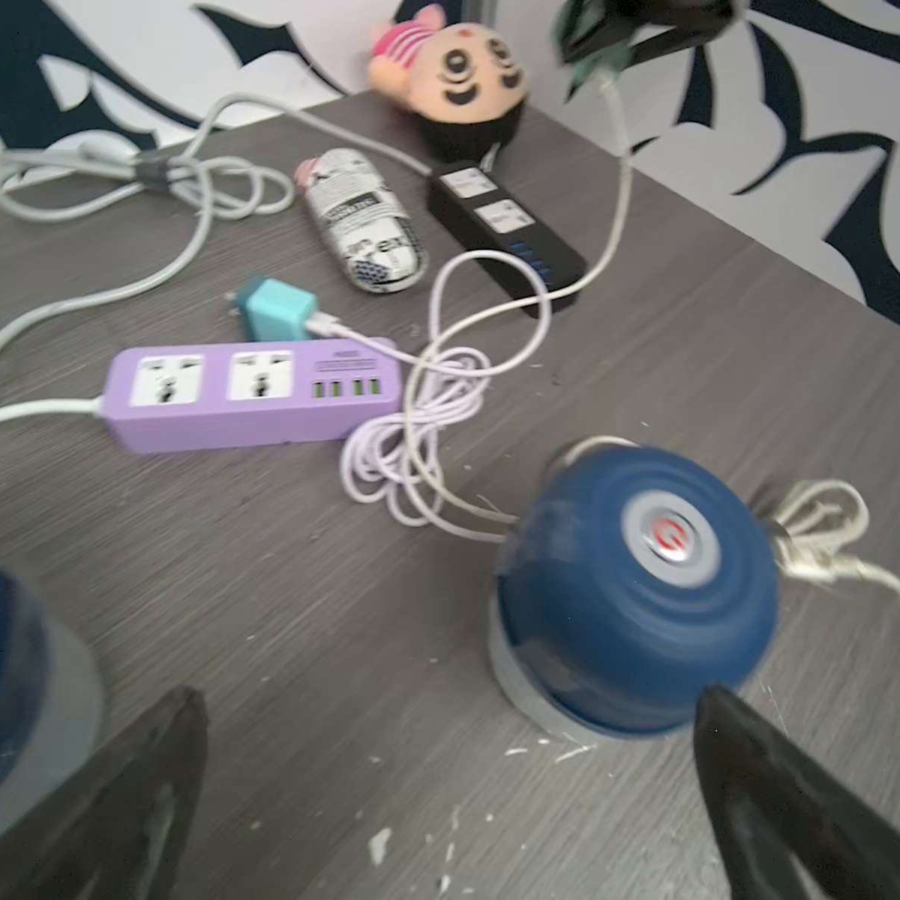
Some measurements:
Work out how far left or right the purple power strip at (292, 391) is from the claw.
[A] 3.2 in right [B] 3.2 in left
B
What is the forward (approach-axis) distance from the jaw tips to the purple power strip at (292, 391)?
[A] 32.9 in [B] 7.7 in [C] 16.0 in [D] 3.7 in
B
